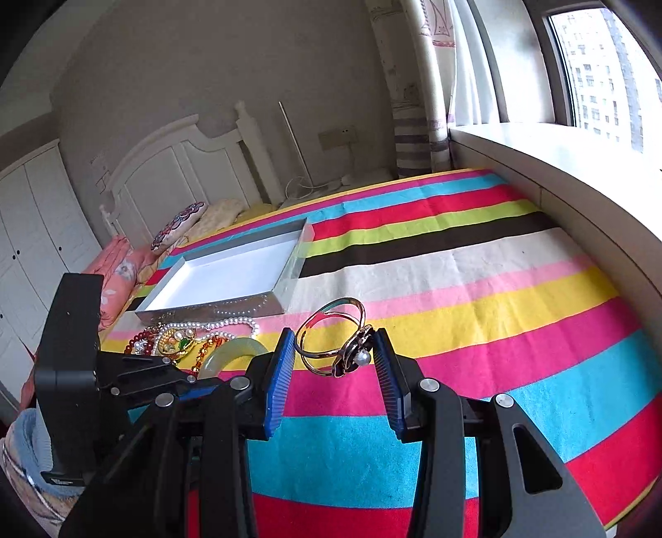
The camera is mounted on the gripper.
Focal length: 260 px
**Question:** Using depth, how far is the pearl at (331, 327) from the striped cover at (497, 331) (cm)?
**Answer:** approximately 14.3 cm

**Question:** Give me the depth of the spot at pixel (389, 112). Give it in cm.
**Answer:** approximately 97.5 cm

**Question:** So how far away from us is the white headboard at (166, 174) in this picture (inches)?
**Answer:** approximately 47.3 in

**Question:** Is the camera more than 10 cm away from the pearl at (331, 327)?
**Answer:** yes

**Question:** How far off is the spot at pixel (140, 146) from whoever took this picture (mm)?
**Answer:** approximately 1079 mm

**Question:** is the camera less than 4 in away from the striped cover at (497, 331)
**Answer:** no

